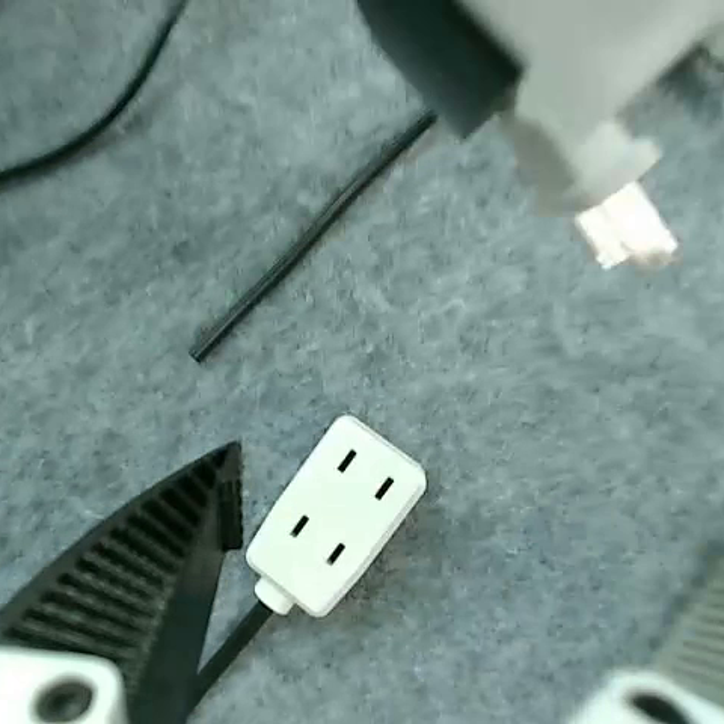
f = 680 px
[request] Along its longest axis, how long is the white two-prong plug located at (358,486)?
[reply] 5.5 centimeters
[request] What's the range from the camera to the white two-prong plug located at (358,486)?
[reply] 17.5 centimeters
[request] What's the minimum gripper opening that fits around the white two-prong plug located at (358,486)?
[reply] 2.8 centimeters
